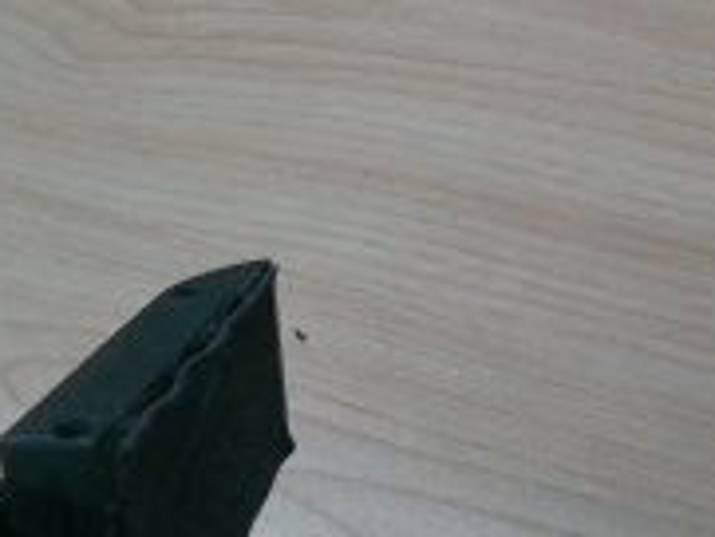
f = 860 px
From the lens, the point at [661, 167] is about 0.194 m away.
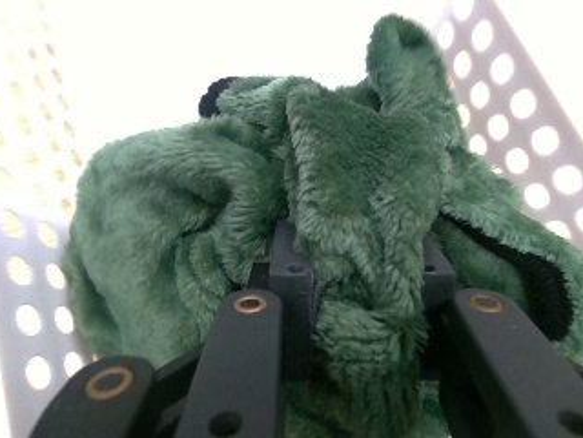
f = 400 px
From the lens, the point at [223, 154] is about 0.097 m away.
